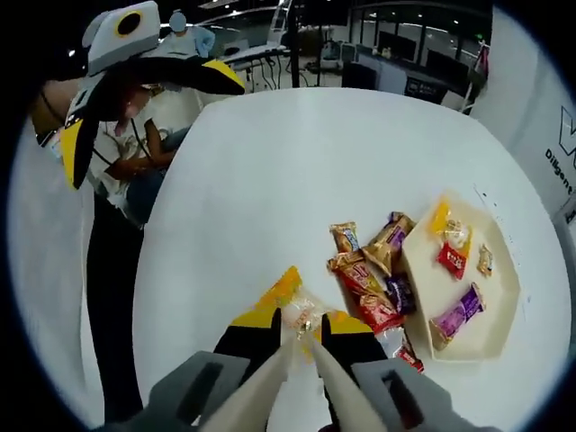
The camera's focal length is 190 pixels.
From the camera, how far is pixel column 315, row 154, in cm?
The depth is 28.1 centimetres.
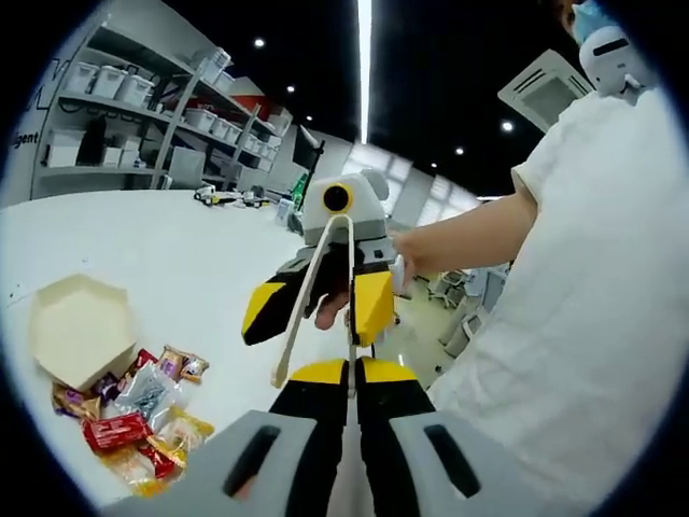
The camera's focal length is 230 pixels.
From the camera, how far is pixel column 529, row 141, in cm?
The depth is 250.9 centimetres.
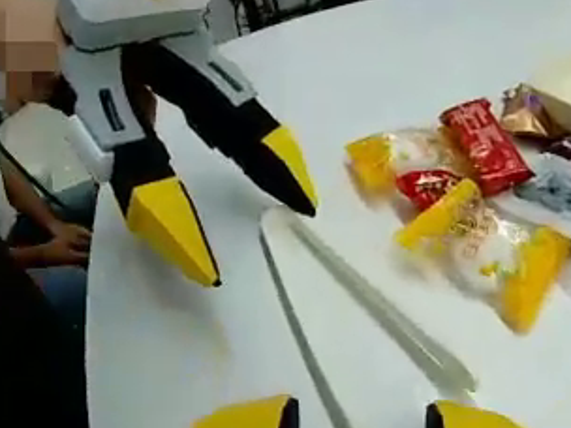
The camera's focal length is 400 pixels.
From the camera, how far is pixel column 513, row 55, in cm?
The depth is 34.0 centimetres.
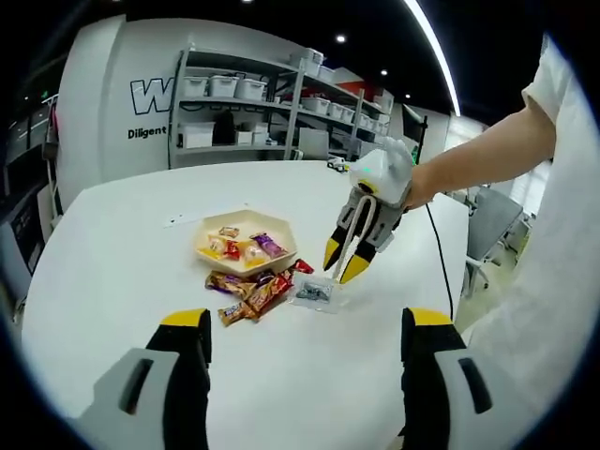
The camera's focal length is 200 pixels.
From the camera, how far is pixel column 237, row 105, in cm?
The depth is 215.4 centimetres.
